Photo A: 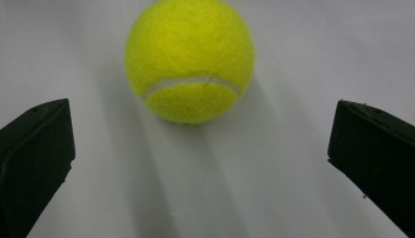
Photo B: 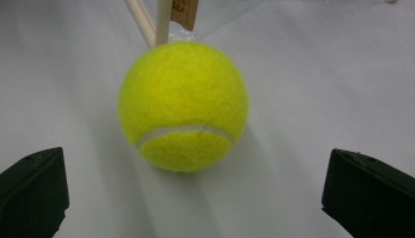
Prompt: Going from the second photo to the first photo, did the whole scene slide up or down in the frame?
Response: Up

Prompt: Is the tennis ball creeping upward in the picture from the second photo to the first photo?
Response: Yes

